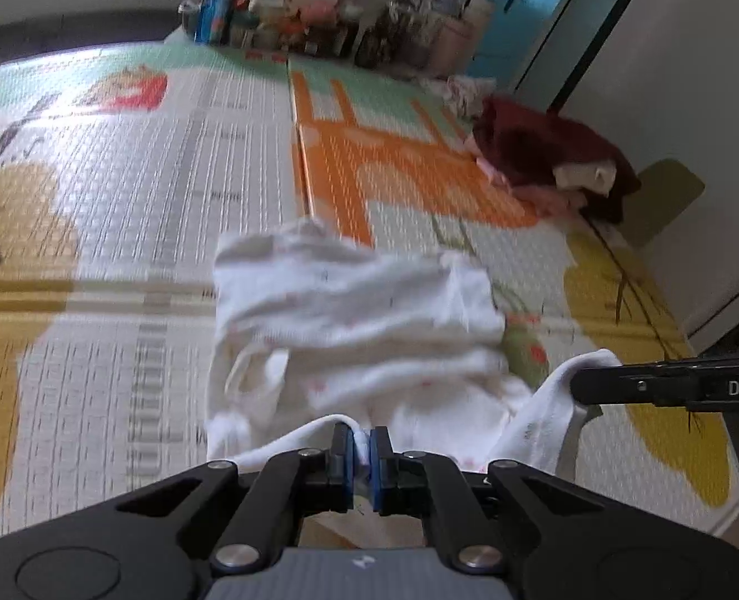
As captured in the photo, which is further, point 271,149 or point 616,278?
point 616,278

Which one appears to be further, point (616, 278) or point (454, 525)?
point (616, 278)

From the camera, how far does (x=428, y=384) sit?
0.904 ft

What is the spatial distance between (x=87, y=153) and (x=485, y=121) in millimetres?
541

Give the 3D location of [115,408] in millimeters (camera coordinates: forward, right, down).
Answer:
(208, -151, 62)

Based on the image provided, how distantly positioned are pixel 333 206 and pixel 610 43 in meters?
1.914

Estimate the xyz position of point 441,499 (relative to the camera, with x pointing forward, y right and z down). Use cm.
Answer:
(7.5, 1.5, 3.9)

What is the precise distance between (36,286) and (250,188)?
0.691 feet

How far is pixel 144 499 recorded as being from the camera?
0.068 m

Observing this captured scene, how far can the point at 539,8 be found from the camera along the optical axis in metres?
1.771

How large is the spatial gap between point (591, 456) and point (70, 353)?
0.413m

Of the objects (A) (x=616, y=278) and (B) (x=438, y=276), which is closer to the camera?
(B) (x=438, y=276)

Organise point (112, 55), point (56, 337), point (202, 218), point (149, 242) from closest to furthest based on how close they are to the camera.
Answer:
point (56, 337), point (149, 242), point (202, 218), point (112, 55)

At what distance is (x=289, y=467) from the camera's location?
8.9 cm

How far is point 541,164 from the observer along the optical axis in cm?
52.9

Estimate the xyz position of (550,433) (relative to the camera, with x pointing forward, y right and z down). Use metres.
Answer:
(0.182, 0.089, 0.064)

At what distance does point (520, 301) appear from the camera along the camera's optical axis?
0.404 meters

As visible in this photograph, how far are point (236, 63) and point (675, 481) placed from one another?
2.762ft

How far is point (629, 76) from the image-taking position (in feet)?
4.611

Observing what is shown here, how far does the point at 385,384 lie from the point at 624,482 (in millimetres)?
253

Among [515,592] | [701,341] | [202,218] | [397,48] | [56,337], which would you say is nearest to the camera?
[515,592]

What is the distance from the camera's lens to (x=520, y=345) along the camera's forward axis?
0.361 metres

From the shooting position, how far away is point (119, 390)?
0.216 meters
